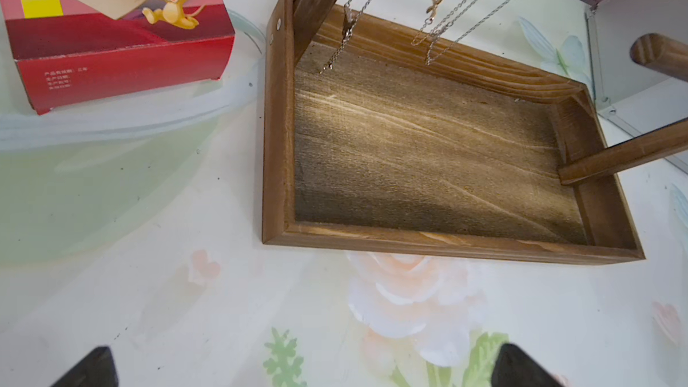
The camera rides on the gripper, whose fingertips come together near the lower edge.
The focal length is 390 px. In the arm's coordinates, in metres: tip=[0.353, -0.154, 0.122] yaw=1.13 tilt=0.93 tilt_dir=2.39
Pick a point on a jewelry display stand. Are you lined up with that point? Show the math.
Jewelry display stand: pixel (456, 157)
Going straight down, the gripper lands at: (221, 348)
Error right in the image ≈ 0.176 m
Error up in the image ≈ 0.125 m
Image right, in the arm's axes = (cos(yaw), sin(yaw)) = (cos(1.13), sin(1.13)) = (0.427, 0.904)
Image up, in the arm's axes = (-sin(yaw), cos(yaw)) = (-0.904, 0.427)
Move = error right * image right + error up * image up = 0.176 * (0.427, 0.904) + 0.125 * (-0.904, 0.427) = (-0.038, 0.212) m
Goal = tip + move = (0.353, -0.154) + (-0.038, 0.212) = (0.315, 0.058) m
Length of the move = sqrt((-0.038)^2 + 0.212^2) = 0.215 m
Lined up (within 0.02 m)? 0.215 >= 0.02, so no
